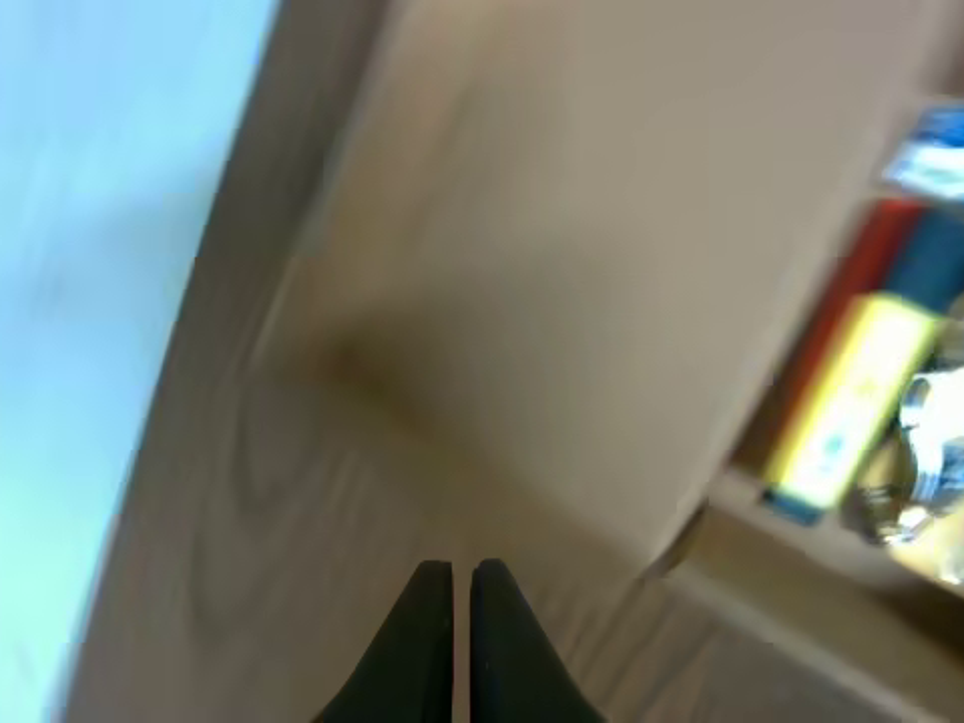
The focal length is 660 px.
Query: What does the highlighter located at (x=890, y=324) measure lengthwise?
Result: 4.7 inches
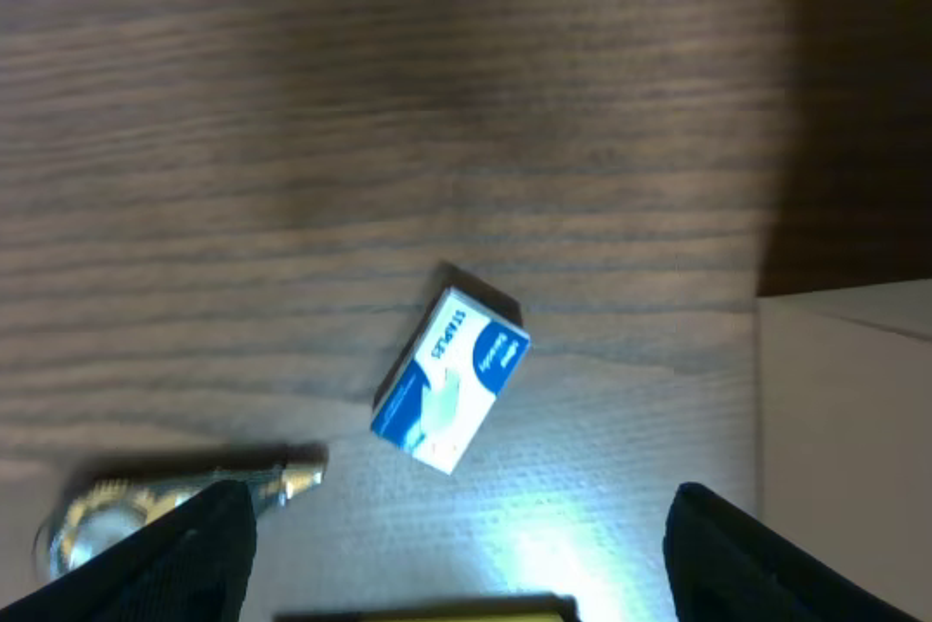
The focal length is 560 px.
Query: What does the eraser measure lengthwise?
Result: 2.1 inches
